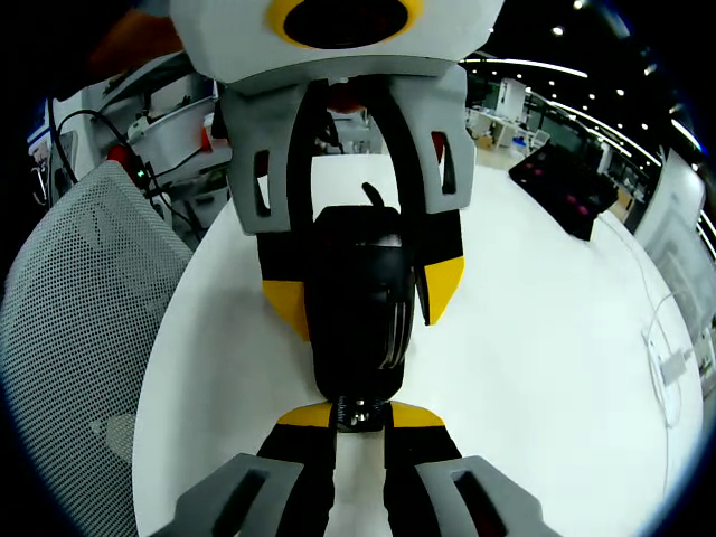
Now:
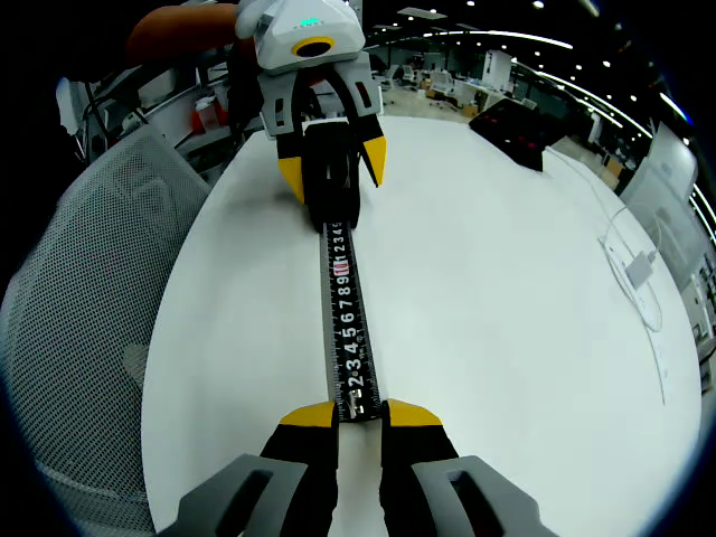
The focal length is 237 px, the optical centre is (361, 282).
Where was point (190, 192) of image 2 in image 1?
[164, 260]
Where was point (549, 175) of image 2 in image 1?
[597, 246]
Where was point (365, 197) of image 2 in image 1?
hidden
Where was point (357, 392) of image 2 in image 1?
moved
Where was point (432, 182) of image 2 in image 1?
[488, 285]
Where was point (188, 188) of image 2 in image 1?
[161, 254]
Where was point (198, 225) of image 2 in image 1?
[169, 321]
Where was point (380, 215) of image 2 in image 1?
[424, 357]
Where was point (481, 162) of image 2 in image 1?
[535, 239]
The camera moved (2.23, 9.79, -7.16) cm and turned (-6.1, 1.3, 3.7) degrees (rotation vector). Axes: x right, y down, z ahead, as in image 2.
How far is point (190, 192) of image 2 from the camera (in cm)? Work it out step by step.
Match in image 1: (164, 260)
Lens distortion: too large to triangulate
Depth ≈ 25.7 cm
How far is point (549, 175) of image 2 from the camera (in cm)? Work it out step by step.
Match in image 1: (597, 246)
Lens distortion: too large to triangulate
Depth ≈ 32.1 cm
